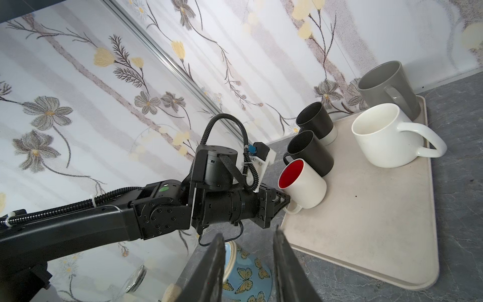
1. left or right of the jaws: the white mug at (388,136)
In the photo, the white mug at (388,136) is found to the right of the gripper.
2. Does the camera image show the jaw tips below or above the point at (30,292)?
In the camera image, the jaw tips are above the point at (30,292).
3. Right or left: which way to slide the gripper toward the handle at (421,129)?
With the gripper as reference, the handle at (421,129) sits to the right.
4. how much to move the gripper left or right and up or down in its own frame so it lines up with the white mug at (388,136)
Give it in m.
To line the gripper up with the white mug at (388,136) in its own frame, it should move 0.244 m right and 0.033 m down.
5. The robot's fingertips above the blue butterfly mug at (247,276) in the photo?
Yes.
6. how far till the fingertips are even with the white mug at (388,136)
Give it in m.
Along the tool axis, the white mug at (388,136) sits beyond the tool tip by 0.204 m.
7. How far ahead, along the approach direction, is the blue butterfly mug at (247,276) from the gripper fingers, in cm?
The gripper's remaining advance to be level with the blue butterfly mug at (247,276) is 12.3 cm.
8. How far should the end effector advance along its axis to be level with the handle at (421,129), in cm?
Projected onto the approach axis, the distance from the fingertips to the handle at (421,129) comes to 17.8 cm.
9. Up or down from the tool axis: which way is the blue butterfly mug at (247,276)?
For pointing at the blue butterfly mug at (247,276), the required vertical shift in the gripper's frame is down.
